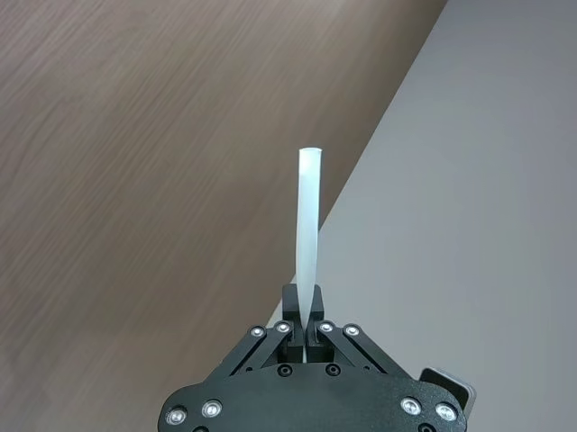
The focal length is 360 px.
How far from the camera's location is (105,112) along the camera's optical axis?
1.052ft

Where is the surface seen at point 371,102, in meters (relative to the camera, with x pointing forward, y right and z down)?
(0.847, 0.202, -0.278)

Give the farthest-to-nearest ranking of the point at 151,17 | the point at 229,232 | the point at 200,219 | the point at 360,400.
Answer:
the point at 229,232
the point at 200,219
the point at 151,17
the point at 360,400

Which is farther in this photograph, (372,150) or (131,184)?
(372,150)

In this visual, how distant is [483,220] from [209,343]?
24.65 inches

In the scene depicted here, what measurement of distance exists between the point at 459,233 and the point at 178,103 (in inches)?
25.70

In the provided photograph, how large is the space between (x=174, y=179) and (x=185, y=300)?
0.659ft

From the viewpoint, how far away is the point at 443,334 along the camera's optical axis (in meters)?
0.715

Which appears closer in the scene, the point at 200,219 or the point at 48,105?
the point at 48,105

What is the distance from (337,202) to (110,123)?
640 millimetres

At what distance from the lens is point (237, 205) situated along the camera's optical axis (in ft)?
1.807

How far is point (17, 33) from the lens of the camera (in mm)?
248

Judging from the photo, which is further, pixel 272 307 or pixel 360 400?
pixel 272 307

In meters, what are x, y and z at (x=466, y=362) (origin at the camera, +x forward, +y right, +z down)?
(0.685, 0.349, 0.282)

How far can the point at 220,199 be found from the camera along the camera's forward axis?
0.508 m

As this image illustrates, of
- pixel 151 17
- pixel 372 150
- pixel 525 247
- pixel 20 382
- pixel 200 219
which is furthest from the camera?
pixel 372 150

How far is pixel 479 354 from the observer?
684 mm

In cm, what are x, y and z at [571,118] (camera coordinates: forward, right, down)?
(79.5, 64.2, -22.6)

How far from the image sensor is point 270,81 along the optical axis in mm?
503

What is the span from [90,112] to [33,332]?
220mm

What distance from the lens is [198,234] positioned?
49.7 centimetres

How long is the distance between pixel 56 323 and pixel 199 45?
32.8 centimetres

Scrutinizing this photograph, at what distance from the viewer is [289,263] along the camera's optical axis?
81.1 centimetres
